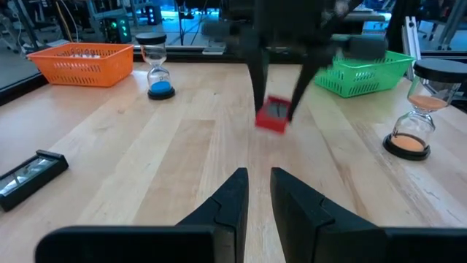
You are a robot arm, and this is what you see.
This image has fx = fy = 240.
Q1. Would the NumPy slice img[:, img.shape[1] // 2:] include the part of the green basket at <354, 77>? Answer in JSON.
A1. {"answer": "yes"}

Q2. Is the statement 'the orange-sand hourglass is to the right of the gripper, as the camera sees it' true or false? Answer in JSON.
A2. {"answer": "true"}

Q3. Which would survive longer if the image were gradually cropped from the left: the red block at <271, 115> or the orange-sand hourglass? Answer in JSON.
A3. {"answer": "the orange-sand hourglass"}

